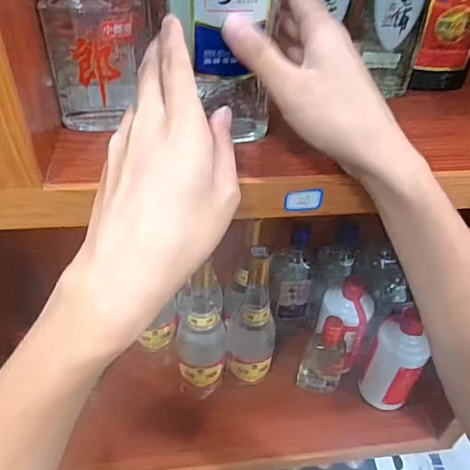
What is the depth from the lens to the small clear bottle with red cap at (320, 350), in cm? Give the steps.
Edge pixels: (339, 318), (310, 391)
Real span parallel to the image plane: about 11.8 cm
Apparent span = sqrt((339 - 310)^2 + (391 - 318)^2) = 79 px
Focal length: about 450 px
Depth = focal length * real span / apparent span = 450 * 11.8 / 79 = 67.2 cm
